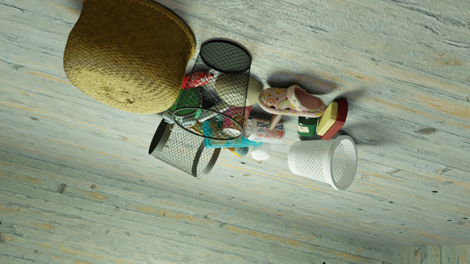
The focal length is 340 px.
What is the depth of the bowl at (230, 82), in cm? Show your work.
Edge pixels: (214, 85), (262, 89)
Real size ≈ 14.8 cm
Size in the image = √((262 − 214)² + (89 − 85)²) = 48 px
Depth = focal length × real size / size in the image = 340 × 14.8 / 48 = 104.8 cm
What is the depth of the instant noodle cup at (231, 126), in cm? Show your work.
Edge pixels: (235, 107), (235, 137)
Real size ≈ 10.4 cm
Size in the image = 137 − 107 = 30 px
Depth = focal length × real size / size in the image = 340 × 10.4 / 30 = 117.9 cm
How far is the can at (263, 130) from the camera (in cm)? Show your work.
Edge pixels: (244, 128), (284, 134)
Real size ≈ 14.5 cm
Size in the image = √((284 − 244)² + (134 − 128)²) = 40 px
Depth = focal length × real size / size in the image = 340 × 14.5 / 40 = 123.2 cm
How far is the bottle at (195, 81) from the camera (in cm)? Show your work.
Edge pixels: (182, 83), (214, 75)
Real size ≈ 9.9 cm
Size in the image = √((214 − 182)² + (83 − 75)²) = 33 px
Depth = focal length × real size / size in the image = 340 × 9.9 / 33 = 102.0 cm
